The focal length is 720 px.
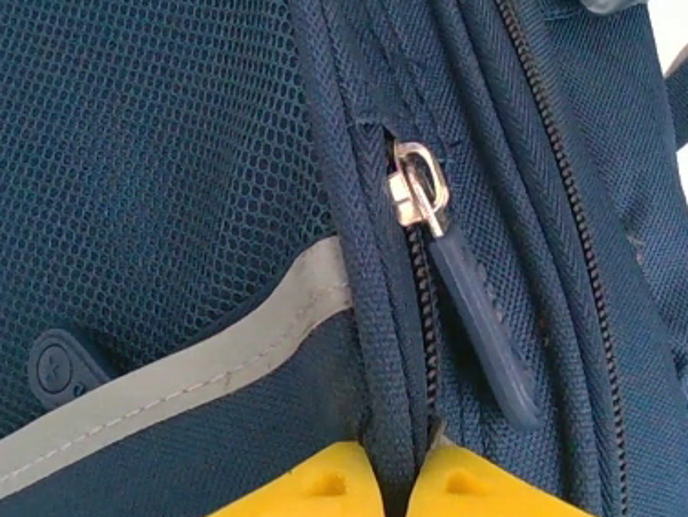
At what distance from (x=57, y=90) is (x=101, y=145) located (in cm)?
1.4

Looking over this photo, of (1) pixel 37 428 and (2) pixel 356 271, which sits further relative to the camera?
(1) pixel 37 428

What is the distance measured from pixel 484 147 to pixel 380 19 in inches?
1.07

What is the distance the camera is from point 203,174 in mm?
115

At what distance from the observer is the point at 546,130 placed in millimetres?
115

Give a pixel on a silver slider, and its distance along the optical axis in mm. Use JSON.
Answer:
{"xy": [420, 192], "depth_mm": 99}

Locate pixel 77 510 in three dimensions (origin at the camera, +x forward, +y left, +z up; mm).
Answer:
(129, 46, -43)

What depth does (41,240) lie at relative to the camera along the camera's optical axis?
131 millimetres

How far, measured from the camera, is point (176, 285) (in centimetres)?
11.9

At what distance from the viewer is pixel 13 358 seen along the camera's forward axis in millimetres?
136

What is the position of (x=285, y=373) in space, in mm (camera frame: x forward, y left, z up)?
(105, 8, -16)

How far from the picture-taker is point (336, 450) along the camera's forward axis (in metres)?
0.09

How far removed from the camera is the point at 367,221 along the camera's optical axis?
94 millimetres

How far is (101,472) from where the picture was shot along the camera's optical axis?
124mm

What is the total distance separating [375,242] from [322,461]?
0.03 m

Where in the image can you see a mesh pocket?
(79, 134)

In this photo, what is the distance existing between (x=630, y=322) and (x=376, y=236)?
5.3 centimetres
